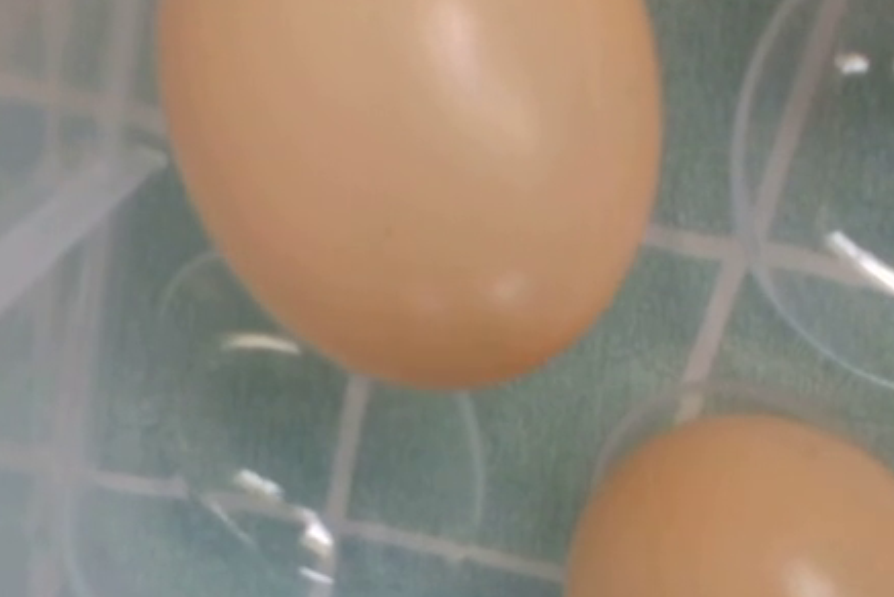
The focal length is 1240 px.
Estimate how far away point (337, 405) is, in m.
0.157
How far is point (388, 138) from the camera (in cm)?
9.8
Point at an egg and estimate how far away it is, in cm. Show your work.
Position in the image: (415, 130)
Endpoints: (179, 167), (659, 167)
Apparent size = 659 - 179 = 480 px
True size ≈ 4.1 cm
Distance = focal length · true size / apparent size = 1240 · 4.1 / 480 = 10.6 cm
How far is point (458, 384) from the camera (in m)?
0.113
